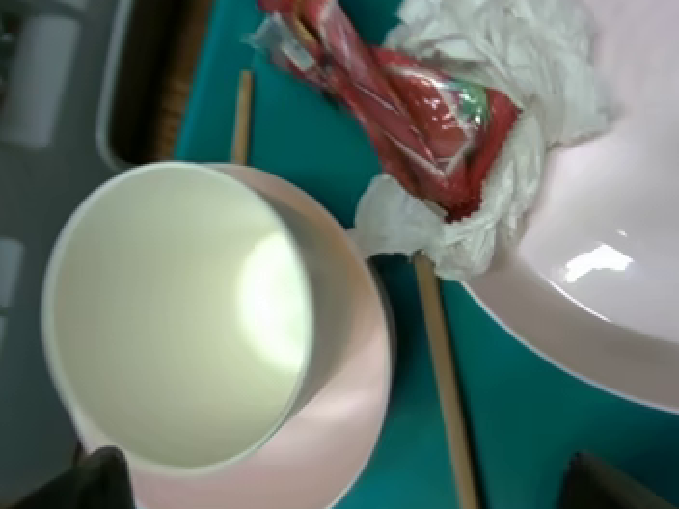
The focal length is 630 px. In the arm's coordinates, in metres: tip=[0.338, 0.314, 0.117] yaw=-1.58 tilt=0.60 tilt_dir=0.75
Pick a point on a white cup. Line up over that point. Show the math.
White cup: at (178, 313)
Where the gripper would land: (502, 359)
Error right in the image ~ -0.096 m
Error up in the image ~ 0.014 m
Image right, in the arm's axes = (cos(yaw), sin(yaw)) = (cos(-1.58), sin(-1.58)) = (-0.009, -1.000)
Image up, in the arm's axes = (-sin(yaw), cos(yaw)) = (1.000, -0.009)
Move = error right * image right + error up * image up = -0.096 * (-0.009, -1.000) + 0.014 * (1.000, -0.009) = (0.015, 0.096) m
Target = tip + move = (0.338, 0.314) + (0.015, 0.096) = (0.353, 0.410) m
Distance to move = sqrt(0.015**2 + 0.096**2) = 0.097 m
Already lined up (within 0.02 m)? 0.097 >= 0.02, so no
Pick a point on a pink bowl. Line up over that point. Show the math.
Pink bowl: at (330, 450)
Where the gripper would land: (502, 359)
Error right in the image ~ -0.052 m
Error up in the image ~ -0.031 m
Image right, in the arm's axes = (cos(yaw), sin(yaw)) = (cos(-1.58), sin(-1.58)) = (-0.009, -1.000)
Image up, in the arm's axes = (-sin(yaw), cos(yaw)) = (1.000, -0.009)
Move = error right * image right + error up * image up = -0.052 * (-0.009, -1.000) + (-0.031) * (1.000, -0.009) = (-0.031, 0.052) m
Target = tip + move = (0.338, 0.314) + (-0.031, 0.052) = (0.307, 0.366) m
Distance to move = sqrt((-0.031)**2 + 0.052**2) = 0.061 m
Already lined up (within 0.02 m)? 0.061 >= 0.02, so no
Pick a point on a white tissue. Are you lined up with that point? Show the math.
White tissue: at (514, 26)
Where the gripper would land: (502, 359)
Error right in the image ~ 0.008 m
Error up in the image ~ 0.097 m
Image right, in the arm's axes = (cos(yaw), sin(yaw)) = (cos(-1.58), sin(-1.58)) = (-0.009, -1.000)
Image up, in the arm's axes = (-sin(yaw), cos(yaw)) = (1.000, -0.009)
Move = error right * image right + error up * image up = 0.008 * (-0.009, -1.000) + 0.097 * (1.000, -0.009) = (0.097, -0.009) m
Target = tip + move = (0.338, 0.314) + (0.097, -0.009) = (0.435, 0.305) m
Distance to move = sqrt(0.097**2 + (-0.009)**2) = 0.097 m
Lined up (within 0.02 m)? 0.097 >= 0.02, so no
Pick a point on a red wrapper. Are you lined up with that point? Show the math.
Red wrapper: at (377, 74)
Where the gripper would land: (502, 359)
Error right in the image ~ -0.026 m
Error up in the image ~ 0.084 m
Image right, in the arm's axes = (cos(yaw), sin(yaw)) = (cos(-1.58), sin(-1.58)) = (-0.009, -1.000)
Image up, in the arm's axes = (-sin(yaw), cos(yaw)) = (1.000, -0.009)
Move = error right * image right + error up * image up = -0.026 * (-0.009, -1.000) + 0.084 * (1.000, -0.009) = (0.084, 0.025) m
Target = tip + move = (0.338, 0.314) + (0.084, 0.025) = (0.422, 0.339) m
Distance to move = sqrt(0.084**2 + 0.025**2) = 0.088 m
Lined up (within 0.02 m)? 0.088 >= 0.02, so no
